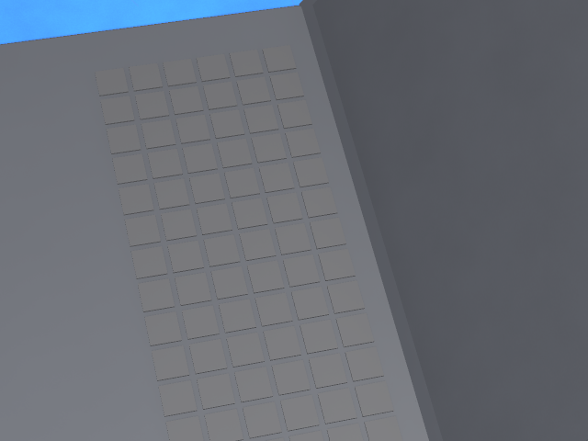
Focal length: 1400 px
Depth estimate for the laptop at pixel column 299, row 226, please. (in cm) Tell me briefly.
Approximately 73.7 centimetres.

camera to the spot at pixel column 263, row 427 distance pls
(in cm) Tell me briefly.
68.0 centimetres.

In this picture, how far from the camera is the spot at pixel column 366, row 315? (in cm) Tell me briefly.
About 71.5 centimetres from the camera.

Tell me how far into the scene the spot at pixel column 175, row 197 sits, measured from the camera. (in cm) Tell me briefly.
Somewhere near 73.8 centimetres.

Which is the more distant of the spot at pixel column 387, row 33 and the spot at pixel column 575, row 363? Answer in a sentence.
The spot at pixel column 387, row 33 is the farther one.

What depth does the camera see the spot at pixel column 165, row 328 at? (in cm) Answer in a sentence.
It's roughly 70.1 centimetres from the lens.

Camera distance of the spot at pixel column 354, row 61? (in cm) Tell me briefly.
Roughly 76.4 centimetres.

